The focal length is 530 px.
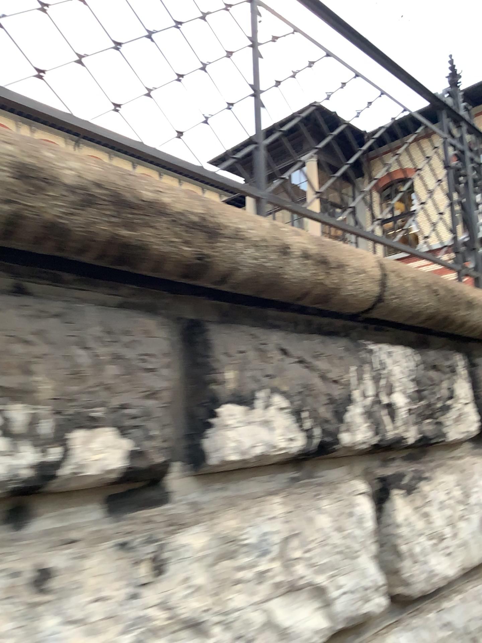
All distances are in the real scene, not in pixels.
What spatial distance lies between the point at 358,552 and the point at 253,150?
1.18m

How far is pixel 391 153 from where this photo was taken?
2.26m

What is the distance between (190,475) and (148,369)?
0.29 metres

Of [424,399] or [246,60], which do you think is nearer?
[246,60]

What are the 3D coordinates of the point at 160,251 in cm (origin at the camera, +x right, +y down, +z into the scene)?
(-15, -12, 104)

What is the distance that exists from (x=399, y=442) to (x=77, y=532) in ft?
3.91

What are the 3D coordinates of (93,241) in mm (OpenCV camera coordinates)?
(-261, -130, 950)

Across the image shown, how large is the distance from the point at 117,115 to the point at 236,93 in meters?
0.48

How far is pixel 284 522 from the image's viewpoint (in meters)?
1.27

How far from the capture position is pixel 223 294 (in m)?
1.38

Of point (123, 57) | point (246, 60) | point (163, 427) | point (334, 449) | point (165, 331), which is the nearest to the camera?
point (163, 427)

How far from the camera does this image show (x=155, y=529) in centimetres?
105

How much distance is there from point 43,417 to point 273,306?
2.54 ft

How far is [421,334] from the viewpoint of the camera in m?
2.09

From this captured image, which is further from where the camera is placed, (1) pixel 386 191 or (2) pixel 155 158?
(1) pixel 386 191

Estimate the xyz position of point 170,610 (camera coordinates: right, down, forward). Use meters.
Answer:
(-0.13, 0.56, 1.01)

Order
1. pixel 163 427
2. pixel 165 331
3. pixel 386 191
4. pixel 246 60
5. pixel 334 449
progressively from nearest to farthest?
pixel 163 427
pixel 165 331
pixel 334 449
pixel 246 60
pixel 386 191

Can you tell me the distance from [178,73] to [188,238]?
616mm

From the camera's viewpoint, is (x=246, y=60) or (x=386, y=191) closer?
(x=246, y=60)

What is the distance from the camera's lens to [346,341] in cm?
165

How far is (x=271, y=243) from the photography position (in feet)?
4.01

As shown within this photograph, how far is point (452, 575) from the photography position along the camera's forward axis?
1.77 metres

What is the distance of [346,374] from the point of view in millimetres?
1582
